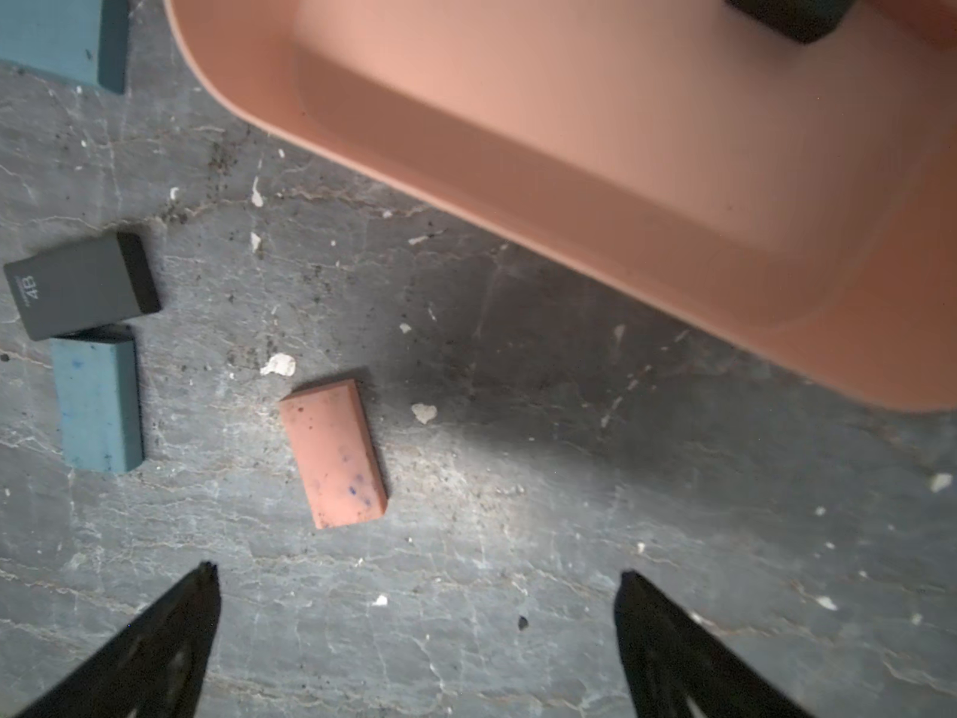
Query: Sorting the blue eraser seen at (66, 38) and the dark grey eraser seen at (85, 285) by pixel row counted from the top, largest first, which ends up first in the list: the blue eraser seen at (66, 38) or the dark grey eraser seen at (85, 285)?
Result: the dark grey eraser
Query: If I nudge the dark grey eraser seen at (85, 285) horizontally to increase its separation from the gripper, does it move right or left?
Result: left
Query: If you index the photo as a matrix with rows counted from the top, does the blue eraser seen at (66, 38) sit in a later row than the dark grey eraser seen at (85, 285)?
Result: no
Query: Panning which way, left or right, would bring the dark grey eraser seen at (85, 285) through the centre of the view before it exits?
Result: left
Query: Suppose the picture is rotated 180 degrees. Which side of the gripper would the blue eraser seen at (66, 38) then be on, left or right?
Result: right
